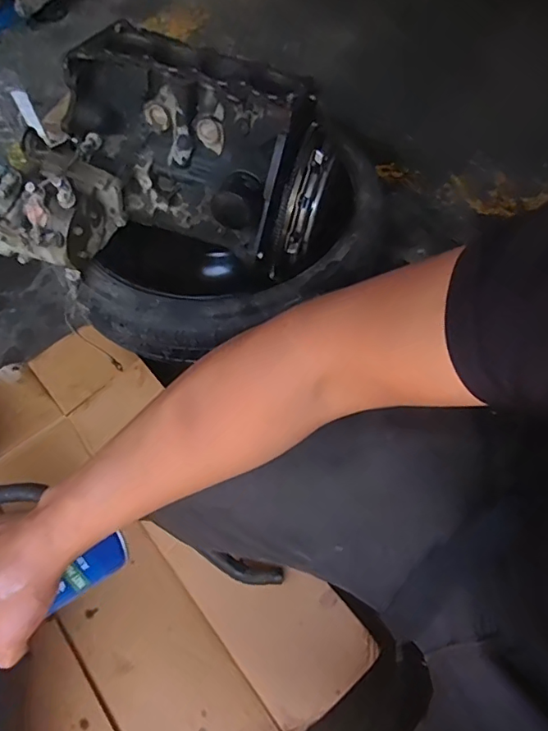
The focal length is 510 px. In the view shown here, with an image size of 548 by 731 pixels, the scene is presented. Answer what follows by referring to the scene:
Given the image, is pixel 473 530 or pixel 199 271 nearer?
pixel 473 530

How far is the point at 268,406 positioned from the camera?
0.31 metres

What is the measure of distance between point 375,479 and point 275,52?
157.2 cm

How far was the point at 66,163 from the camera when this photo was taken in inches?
32.28

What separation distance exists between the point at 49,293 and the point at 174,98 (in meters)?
0.47

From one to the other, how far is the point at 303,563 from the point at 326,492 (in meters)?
0.08

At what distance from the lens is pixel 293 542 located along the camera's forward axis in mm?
479

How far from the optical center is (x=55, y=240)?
2.563 feet

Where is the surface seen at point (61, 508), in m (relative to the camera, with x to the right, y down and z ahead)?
(-0.151, 0.102, 0.365)

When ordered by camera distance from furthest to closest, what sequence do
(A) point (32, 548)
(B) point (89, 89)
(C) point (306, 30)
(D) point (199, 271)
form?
(C) point (306, 30), (D) point (199, 271), (B) point (89, 89), (A) point (32, 548)

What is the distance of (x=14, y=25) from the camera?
1684 millimetres

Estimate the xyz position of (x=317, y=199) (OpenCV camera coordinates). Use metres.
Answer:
(0.074, -0.278, 0.862)

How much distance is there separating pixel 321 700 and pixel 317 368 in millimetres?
558

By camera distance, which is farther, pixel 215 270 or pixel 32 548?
pixel 215 270

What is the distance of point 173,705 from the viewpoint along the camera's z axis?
0.67 metres

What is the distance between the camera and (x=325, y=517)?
18.38 inches

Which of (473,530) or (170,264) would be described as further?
(170,264)

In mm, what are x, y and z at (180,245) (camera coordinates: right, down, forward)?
(-185, -235, 1008)

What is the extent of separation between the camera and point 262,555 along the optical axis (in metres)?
0.49

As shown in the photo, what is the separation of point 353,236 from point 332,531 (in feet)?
1.93

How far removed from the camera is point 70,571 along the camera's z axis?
1.412 ft

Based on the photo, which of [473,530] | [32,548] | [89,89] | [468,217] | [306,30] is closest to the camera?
[32,548]

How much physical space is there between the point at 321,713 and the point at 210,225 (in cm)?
75.3
